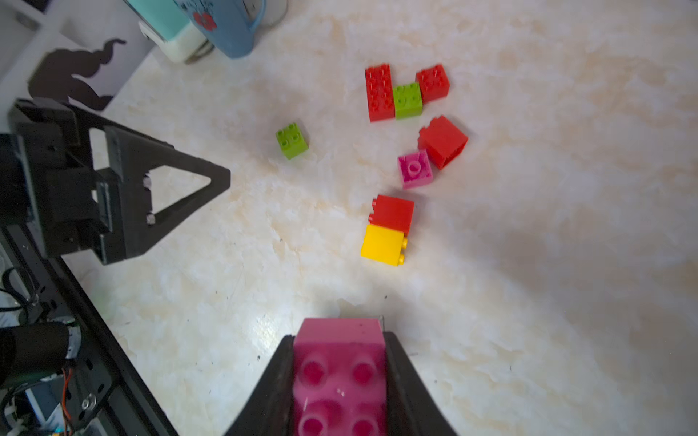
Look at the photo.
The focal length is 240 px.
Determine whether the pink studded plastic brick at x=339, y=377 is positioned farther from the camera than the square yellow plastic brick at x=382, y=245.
No.
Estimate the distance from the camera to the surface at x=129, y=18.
Approximately 453 mm.
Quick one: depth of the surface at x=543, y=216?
Approximately 251 mm.
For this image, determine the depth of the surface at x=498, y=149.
Approximately 277 mm.
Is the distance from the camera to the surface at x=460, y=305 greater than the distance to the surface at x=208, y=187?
Yes.
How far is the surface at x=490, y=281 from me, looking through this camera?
Approximately 247 mm.
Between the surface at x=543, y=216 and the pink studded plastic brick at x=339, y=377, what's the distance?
Approximately 276 mm.
